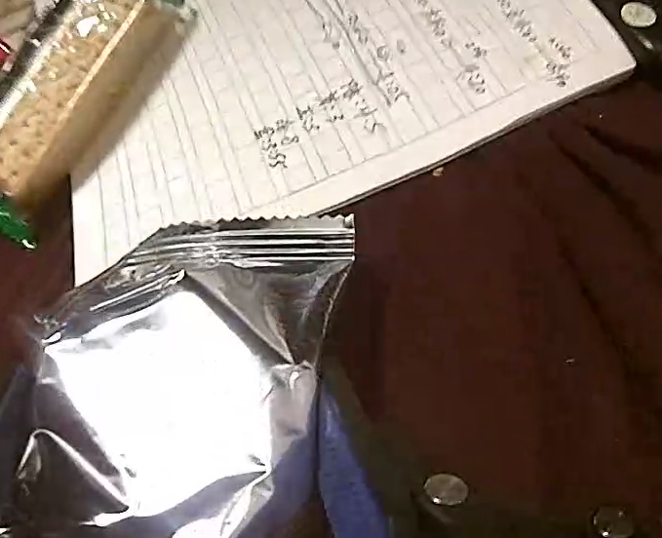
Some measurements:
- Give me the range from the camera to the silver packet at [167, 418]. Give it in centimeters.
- approximately 10.5 cm
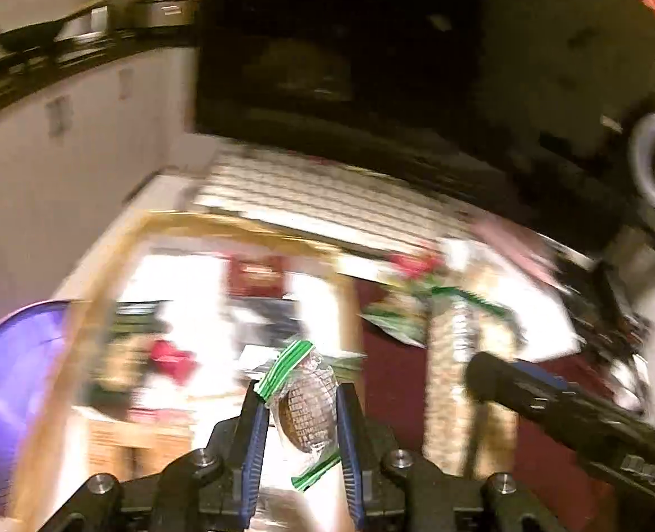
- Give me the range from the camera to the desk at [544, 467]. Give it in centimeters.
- approximately 24.0 cm
